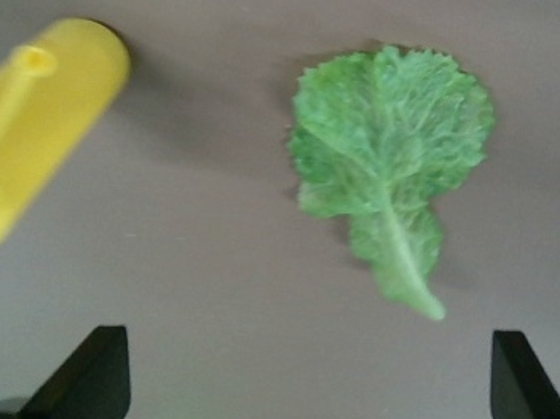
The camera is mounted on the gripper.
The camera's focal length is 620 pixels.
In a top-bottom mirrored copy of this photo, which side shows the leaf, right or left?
right
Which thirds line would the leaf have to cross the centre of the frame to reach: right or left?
left
